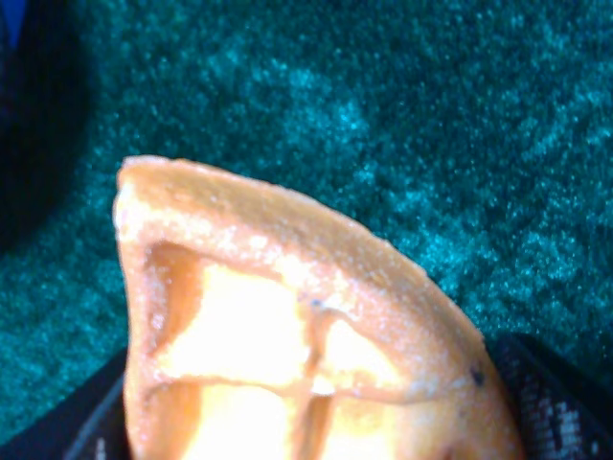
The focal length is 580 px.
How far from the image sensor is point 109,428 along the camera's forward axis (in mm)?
94

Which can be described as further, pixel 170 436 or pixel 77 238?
pixel 77 238

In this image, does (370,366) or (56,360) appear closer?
(370,366)

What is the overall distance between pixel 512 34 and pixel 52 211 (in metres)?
0.10

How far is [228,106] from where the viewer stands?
111 millimetres

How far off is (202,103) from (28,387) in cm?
7.3

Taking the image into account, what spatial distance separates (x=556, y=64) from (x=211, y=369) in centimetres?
8.4

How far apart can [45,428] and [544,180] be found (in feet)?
0.32

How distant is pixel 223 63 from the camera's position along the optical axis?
109 mm

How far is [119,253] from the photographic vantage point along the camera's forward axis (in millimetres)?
119

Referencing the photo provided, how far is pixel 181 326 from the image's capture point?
86 millimetres

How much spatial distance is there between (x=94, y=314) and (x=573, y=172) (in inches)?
4.02

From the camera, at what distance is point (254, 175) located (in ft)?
0.38

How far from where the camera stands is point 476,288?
12.1cm

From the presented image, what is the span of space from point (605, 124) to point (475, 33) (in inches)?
1.23

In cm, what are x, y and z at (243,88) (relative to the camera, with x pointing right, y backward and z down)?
(-1.2, -11.0, -2.8)

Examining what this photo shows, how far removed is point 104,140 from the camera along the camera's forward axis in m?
0.11

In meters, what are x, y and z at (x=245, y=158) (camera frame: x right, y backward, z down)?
(-0.012, -0.114, -0.015)

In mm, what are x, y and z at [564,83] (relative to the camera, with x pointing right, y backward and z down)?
(50, -111, -28)

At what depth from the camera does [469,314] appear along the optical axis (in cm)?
12.3

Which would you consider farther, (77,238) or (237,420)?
(77,238)
